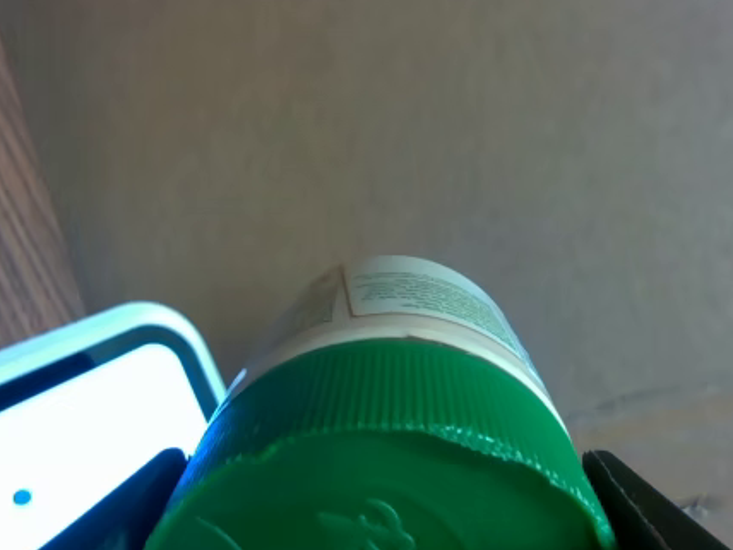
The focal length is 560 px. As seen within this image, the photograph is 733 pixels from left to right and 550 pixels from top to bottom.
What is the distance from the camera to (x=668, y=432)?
20.0 centimetres

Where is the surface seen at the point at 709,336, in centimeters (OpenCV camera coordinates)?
(12.6, 2.3, 19.6)

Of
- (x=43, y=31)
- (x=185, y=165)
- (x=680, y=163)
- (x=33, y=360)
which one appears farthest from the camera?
(x=43, y=31)

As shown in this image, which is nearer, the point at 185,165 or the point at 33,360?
the point at 33,360

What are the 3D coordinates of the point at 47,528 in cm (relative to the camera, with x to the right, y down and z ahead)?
(-7.4, 5.9, 13.3)

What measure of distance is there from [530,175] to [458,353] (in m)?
0.150

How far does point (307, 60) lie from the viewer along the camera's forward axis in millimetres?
245

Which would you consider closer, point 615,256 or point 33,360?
point 33,360

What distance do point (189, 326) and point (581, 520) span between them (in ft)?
0.436

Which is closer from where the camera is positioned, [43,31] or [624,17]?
[624,17]

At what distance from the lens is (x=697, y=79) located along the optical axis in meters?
0.197

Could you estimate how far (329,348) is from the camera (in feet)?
0.277

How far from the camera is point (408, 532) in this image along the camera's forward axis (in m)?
0.068

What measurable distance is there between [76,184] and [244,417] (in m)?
0.242

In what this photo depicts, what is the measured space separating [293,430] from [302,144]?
19.4 centimetres

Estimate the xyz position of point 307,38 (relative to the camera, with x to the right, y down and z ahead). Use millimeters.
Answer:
(-25, -104, 245)

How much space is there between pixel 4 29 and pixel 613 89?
277mm

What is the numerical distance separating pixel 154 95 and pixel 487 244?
0.561ft

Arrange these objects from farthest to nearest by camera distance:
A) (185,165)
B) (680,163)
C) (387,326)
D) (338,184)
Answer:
(185,165) > (338,184) > (680,163) > (387,326)

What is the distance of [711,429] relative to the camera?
196 millimetres

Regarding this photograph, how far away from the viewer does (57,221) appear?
0.262 m

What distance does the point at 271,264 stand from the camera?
24.9 centimetres

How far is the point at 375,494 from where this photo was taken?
67mm
